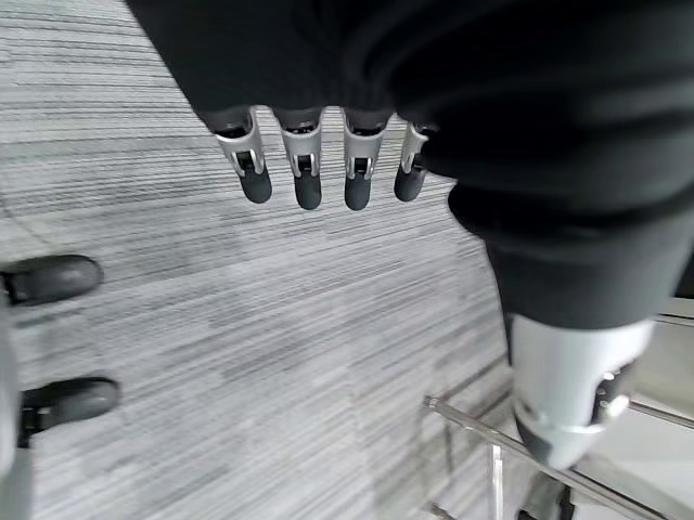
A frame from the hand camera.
I'm trying to tell which is farther from the camera, pixel (232, 437) or pixel (595, 395).
(a) pixel (595, 395)
(b) pixel (232, 437)
(b) pixel (232, 437)
Which has the larger distance to the camera, pixel (164, 94) or pixel (345, 51)?
(a) pixel (164, 94)
(b) pixel (345, 51)
(a) pixel (164, 94)
From this vantage point, how far off is pixel (132, 223)?
(a) 54 centimeters
(b) 9 centimeters
(c) 16 centimeters
(d) 29 centimeters
(a) 54 centimeters
